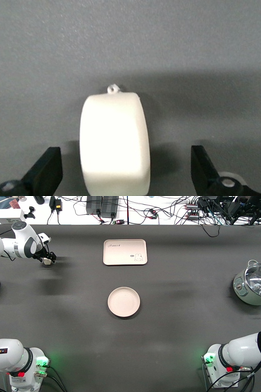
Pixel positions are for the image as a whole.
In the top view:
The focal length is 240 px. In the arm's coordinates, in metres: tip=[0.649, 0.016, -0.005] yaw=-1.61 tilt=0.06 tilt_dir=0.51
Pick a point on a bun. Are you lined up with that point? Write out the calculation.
Bun: pixel (114, 143)
Spot straight below the gripper: (127, 163)
Offset right in the picture ≈ -0.002 m
Offset up in the picture ≈ 0.027 m
Picture right, in the arm's axes = (cos(yaw), sin(yaw)) = (cos(-1.61), sin(-1.61)) = (-0.039, -0.999)
Picture up, in the arm's axes = (-sin(yaw), cos(yaw)) = (0.999, -0.039)
Move = offset right · picture right + offset up · picture up = -0.002 · (-0.039, -0.999) + 0.027 · (0.999, -0.039) = (0.027, 0.001) m
Target = tip + move = (0.649, 0.016) + (0.027, 0.001) = (0.676, 0.017) m
Length of the move = √(0.027² + 0.001²) = 0.027 m
Lined up (within 0.02 m)? 0.027 ≥ 0.02, so no
